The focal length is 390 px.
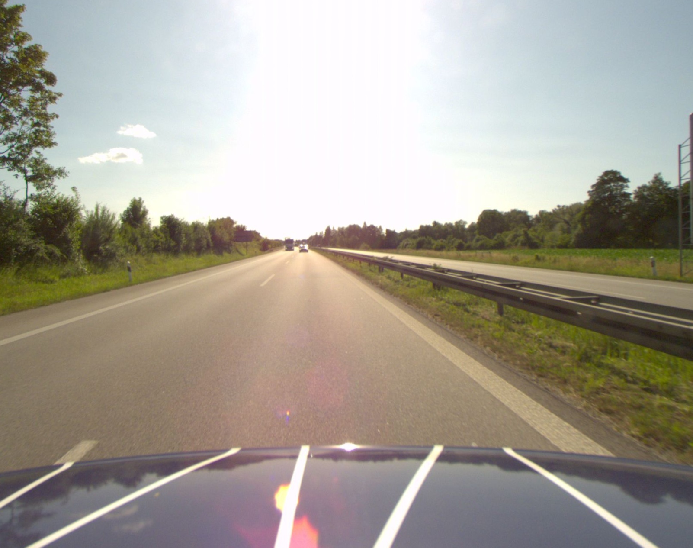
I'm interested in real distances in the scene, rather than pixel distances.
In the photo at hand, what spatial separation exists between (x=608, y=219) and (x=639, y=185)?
804cm

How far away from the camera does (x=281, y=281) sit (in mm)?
17758

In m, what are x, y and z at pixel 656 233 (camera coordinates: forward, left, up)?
(75.20, -53.19, 7.42)

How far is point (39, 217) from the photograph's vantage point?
1782 centimetres

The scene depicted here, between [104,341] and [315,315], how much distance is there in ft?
14.4

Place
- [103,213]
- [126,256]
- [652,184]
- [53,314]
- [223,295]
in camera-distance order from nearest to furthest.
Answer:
[53,314], [223,295], [103,213], [126,256], [652,184]

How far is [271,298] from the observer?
12077mm

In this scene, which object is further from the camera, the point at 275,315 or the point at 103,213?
the point at 103,213

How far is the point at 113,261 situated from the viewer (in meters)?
23.4

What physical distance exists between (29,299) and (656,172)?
92.0 metres

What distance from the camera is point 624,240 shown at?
8458cm

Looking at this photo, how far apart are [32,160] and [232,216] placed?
5887cm

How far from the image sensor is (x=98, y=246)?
72.2 ft

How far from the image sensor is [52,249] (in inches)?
649

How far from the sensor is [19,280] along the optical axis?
46.6 feet

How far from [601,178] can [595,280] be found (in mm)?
79645

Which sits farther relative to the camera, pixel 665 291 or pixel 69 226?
pixel 69 226

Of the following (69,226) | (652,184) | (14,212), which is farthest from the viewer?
(652,184)

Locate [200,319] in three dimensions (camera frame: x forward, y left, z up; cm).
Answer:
(897, 350, -104)

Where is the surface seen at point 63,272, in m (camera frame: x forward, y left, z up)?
(17.55, 13.73, 0.06)

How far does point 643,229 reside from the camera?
74.5 m

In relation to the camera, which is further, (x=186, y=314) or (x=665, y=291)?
(x=665, y=291)

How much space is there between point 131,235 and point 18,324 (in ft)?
65.4
